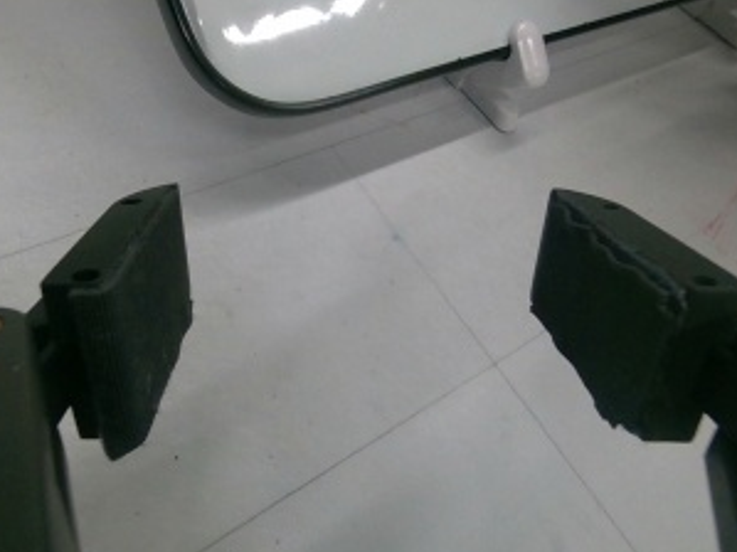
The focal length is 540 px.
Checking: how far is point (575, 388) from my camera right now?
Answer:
16.4 centimetres.
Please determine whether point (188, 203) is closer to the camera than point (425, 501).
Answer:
No.
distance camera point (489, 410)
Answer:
15.3 centimetres.
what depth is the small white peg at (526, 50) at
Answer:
18.8 centimetres.
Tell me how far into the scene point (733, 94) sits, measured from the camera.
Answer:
26.9 centimetres.
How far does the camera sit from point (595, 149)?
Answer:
22.3 centimetres.
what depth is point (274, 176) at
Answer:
17.7 centimetres.
